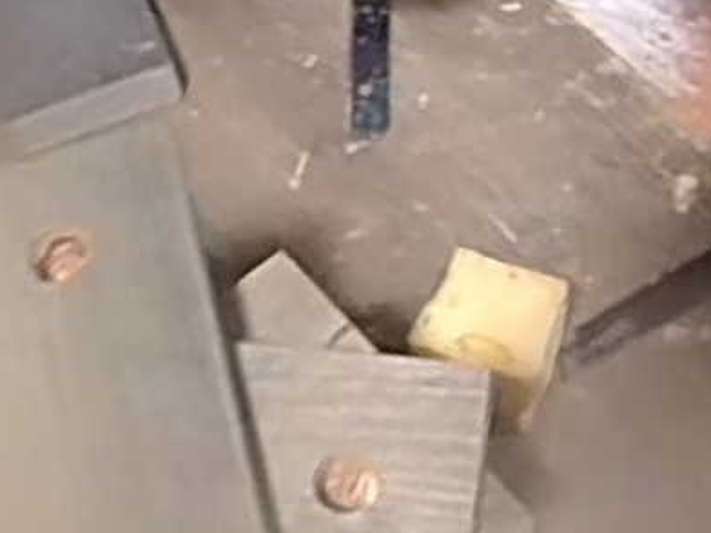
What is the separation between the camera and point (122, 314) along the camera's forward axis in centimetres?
31.6

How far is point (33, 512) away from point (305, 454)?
5.9 centimetres

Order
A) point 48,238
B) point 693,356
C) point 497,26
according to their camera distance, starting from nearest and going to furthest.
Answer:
point 48,238 → point 693,356 → point 497,26

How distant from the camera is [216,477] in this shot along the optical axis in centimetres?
29.1

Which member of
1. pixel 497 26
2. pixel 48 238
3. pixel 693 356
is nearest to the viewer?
pixel 48 238

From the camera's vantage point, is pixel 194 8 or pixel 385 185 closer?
pixel 385 185

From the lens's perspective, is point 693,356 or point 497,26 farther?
point 497,26

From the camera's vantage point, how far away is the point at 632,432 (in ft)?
1.623

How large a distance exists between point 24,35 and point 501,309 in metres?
0.237

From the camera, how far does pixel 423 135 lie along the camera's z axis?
561 mm

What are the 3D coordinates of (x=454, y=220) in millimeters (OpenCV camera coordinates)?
(39, -18, 541)

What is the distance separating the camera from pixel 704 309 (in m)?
0.513

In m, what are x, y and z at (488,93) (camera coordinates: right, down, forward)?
(0.055, -0.071, 0.572)

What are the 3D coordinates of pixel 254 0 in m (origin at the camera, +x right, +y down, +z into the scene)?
(-0.043, -0.114, 0.607)

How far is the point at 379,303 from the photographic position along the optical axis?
525 millimetres

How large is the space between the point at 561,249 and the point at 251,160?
132 millimetres

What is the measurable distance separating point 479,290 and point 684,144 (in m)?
0.132

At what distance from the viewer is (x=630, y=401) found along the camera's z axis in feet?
1.641

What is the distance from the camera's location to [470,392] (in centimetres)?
30.9

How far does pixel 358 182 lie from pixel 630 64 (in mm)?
126

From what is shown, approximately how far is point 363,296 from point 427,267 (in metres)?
0.027

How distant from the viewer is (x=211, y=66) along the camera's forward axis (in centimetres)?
59.7
